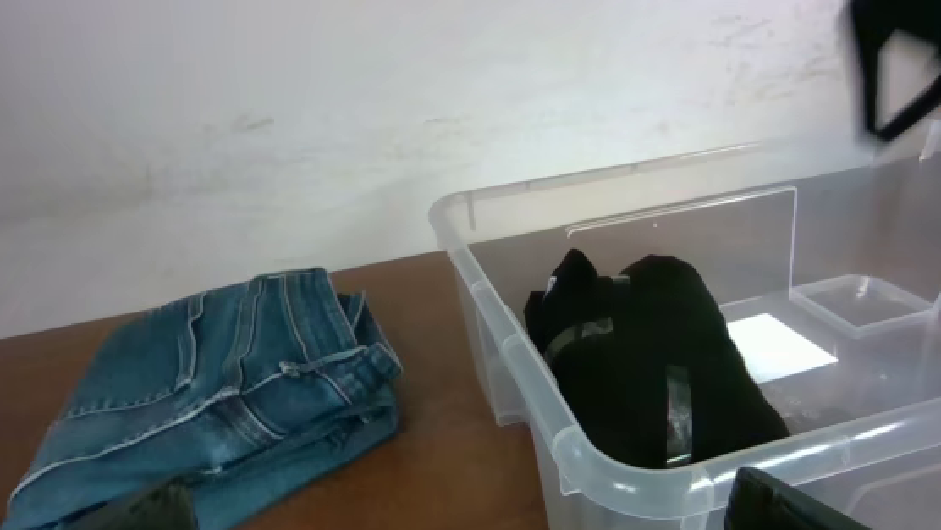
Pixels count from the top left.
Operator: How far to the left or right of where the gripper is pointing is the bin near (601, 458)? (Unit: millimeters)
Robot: Right: 40 mm.
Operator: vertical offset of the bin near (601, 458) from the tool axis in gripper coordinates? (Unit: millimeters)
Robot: Down: 38 mm.
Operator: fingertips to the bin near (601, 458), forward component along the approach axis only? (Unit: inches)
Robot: About 2.1 in.
